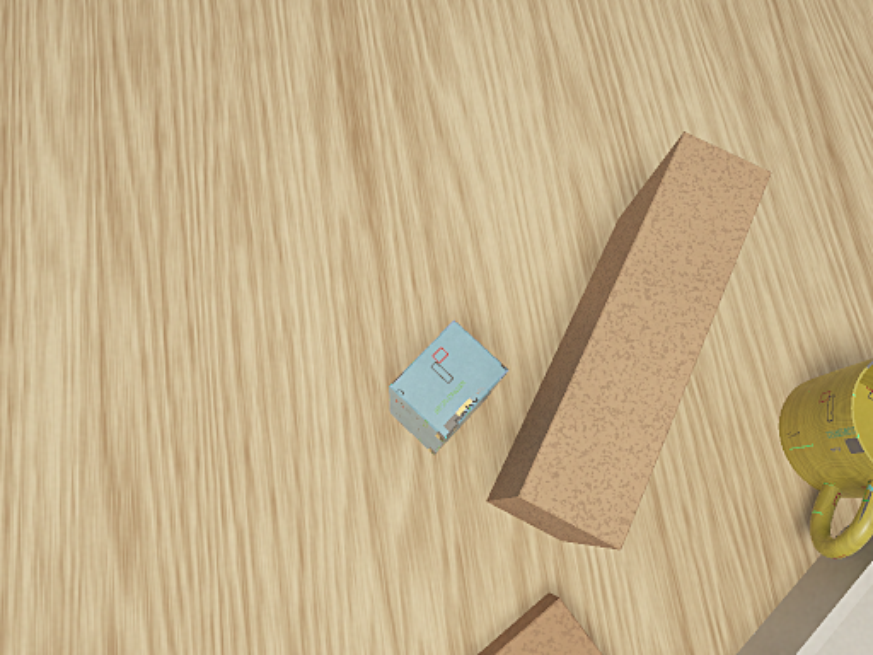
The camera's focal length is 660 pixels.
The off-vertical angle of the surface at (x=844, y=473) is 0°.
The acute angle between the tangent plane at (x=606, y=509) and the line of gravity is 90°.
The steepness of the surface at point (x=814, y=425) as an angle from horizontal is 89°.
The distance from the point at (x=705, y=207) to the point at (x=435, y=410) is 161 mm.
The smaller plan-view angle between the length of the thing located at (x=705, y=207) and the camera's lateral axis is 63°.
